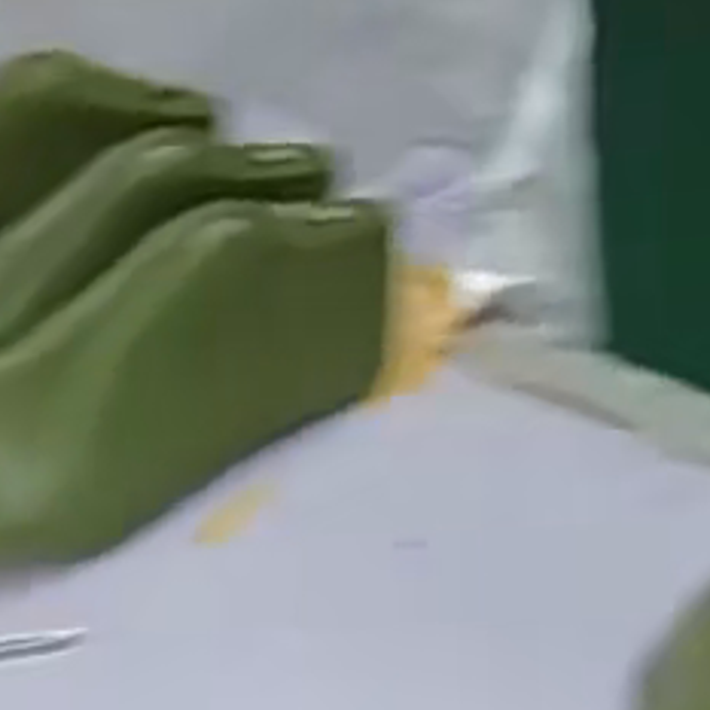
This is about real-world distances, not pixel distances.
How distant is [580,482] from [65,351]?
21.0 cm

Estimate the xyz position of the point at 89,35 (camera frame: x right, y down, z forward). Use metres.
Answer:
(-0.137, -0.165, 0.880)

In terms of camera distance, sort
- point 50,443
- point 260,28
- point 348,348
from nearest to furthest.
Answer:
point 50,443
point 348,348
point 260,28

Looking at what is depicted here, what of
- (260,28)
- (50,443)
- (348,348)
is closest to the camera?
(50,443)

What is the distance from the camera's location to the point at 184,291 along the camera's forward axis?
2.077 ft

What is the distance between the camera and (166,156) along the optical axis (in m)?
0.690

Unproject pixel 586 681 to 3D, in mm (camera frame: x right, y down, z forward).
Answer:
(86, 122, 661)

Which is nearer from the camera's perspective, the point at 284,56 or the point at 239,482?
the point at 239,482

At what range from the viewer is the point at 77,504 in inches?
24.60

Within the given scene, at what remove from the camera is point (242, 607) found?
64.5 cm

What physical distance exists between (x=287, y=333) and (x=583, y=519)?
137mm

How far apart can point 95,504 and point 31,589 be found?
0.038m

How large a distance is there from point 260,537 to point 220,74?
0.359 m

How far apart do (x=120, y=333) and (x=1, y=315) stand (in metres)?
0.069

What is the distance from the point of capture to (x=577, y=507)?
2.239 ft

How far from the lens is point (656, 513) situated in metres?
0.691

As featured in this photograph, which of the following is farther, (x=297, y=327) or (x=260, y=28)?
(x=260, y=28)

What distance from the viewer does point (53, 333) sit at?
2.065ft

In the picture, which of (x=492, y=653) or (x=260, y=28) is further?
(x=260, y=28)

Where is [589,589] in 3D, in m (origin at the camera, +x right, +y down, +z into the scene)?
(0.089, 0.089, 0.672)

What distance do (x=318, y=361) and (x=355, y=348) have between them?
0.067 ft

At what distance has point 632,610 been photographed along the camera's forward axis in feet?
2.205

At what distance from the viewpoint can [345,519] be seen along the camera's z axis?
66.4 centimetres
